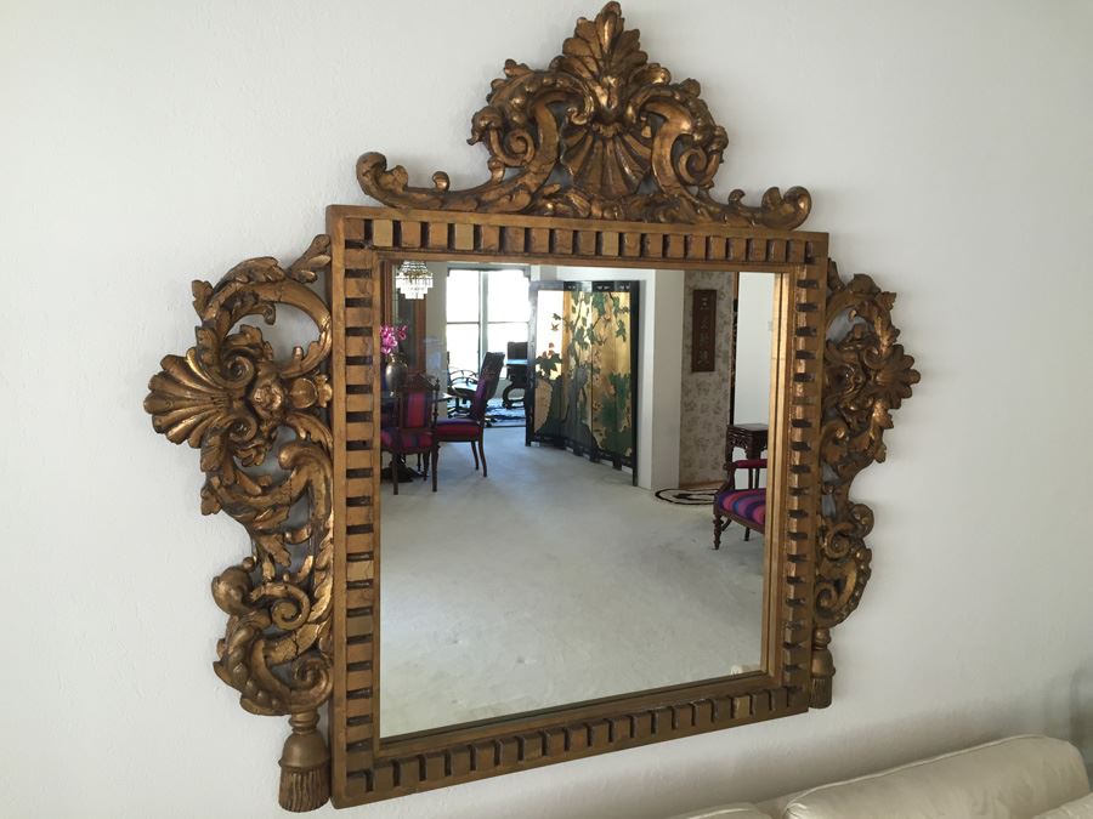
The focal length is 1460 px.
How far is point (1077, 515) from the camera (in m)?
3.258
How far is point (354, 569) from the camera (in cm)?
248.7
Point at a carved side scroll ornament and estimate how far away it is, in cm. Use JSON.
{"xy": [851, 448], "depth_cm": 286.5}
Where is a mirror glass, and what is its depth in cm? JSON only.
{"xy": [568, 484], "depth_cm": 274.5}
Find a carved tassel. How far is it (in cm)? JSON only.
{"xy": [821, 669], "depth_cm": 290.0}
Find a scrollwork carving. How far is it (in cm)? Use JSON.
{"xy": [286, 546], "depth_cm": 246.7}
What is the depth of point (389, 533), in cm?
252.9
